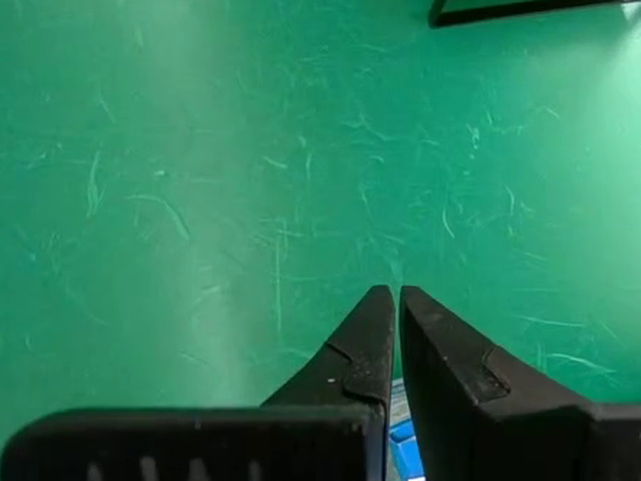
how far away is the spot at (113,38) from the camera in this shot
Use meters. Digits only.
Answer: 0.332
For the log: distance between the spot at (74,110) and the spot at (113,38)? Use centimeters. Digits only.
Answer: 5.8
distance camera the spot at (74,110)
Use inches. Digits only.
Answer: 12.7
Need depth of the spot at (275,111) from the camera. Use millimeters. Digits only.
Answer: 326
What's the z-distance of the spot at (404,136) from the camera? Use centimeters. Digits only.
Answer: 32.5
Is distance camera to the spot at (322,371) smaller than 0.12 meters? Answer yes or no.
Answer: yes
